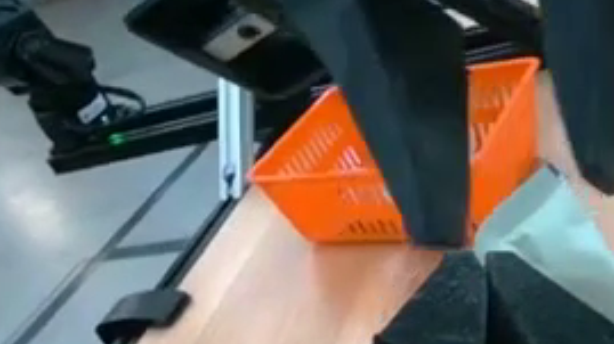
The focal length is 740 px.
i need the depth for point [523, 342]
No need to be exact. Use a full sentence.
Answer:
The camera sees point [523, 342] at a depth of 0.08 meters.
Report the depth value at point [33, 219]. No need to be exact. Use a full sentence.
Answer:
Measured from the camera, point [33, 219] is 3.14 meters away.
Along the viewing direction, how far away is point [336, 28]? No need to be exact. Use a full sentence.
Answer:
The distance between the lens and point [336, 28] is 0.15 meters.
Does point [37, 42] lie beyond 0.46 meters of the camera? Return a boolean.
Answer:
True
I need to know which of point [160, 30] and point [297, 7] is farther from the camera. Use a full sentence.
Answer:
Seen from the camera, of point [160, 30] and point [297, 7] the further one is point [160, 30].
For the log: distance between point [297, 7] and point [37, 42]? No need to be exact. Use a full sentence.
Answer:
Point [297, 7] and point [37, 42] are 0.62 meters apart.
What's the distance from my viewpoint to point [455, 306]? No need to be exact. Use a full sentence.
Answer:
The camera is separated from point [455, 306] by 0.08 meters.
